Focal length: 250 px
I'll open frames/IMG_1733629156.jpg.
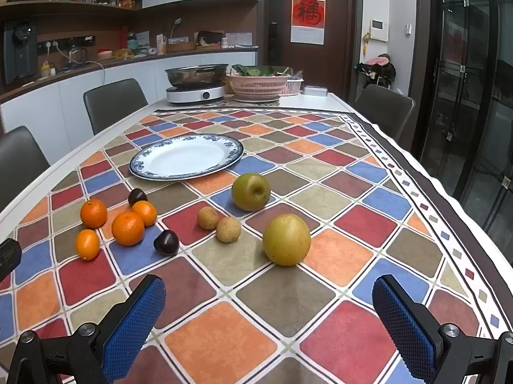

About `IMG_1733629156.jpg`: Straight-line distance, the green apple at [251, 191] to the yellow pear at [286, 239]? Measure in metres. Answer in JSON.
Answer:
{"result_m": 0.092}
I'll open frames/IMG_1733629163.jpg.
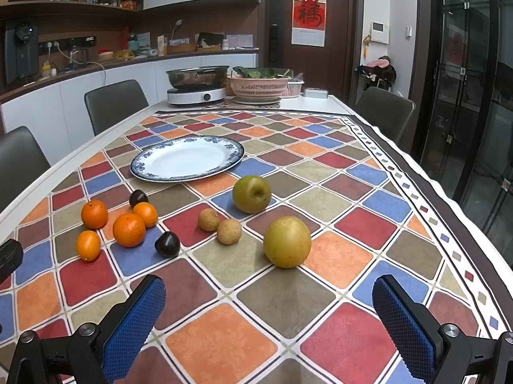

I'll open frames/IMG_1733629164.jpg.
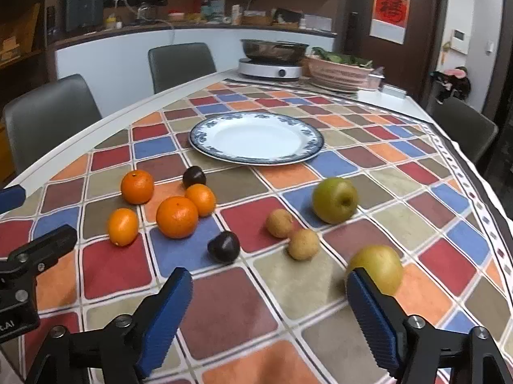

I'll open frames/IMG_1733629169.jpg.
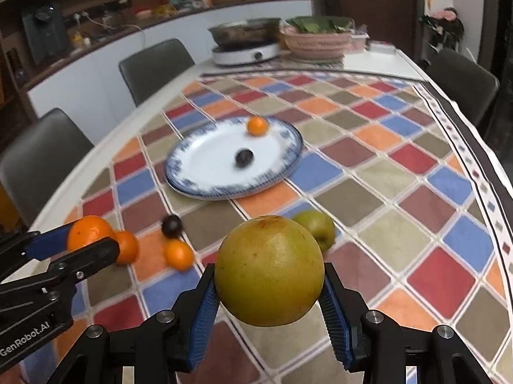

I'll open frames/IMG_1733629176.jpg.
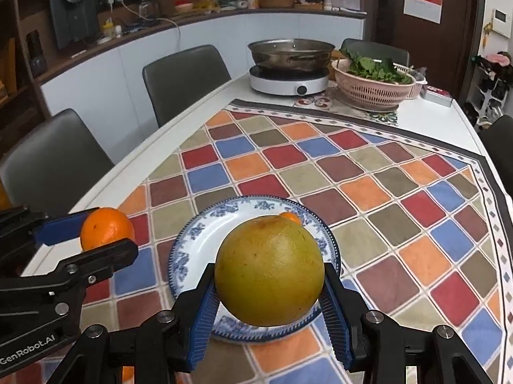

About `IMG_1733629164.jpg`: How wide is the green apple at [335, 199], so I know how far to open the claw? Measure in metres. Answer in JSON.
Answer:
{"result_m": 0.047}
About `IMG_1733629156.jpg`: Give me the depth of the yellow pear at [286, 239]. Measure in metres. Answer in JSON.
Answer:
{"result_m": 0.225}
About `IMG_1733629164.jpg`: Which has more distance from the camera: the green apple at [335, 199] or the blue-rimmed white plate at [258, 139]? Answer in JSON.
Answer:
{"result": "blue-rimmed white plate"}
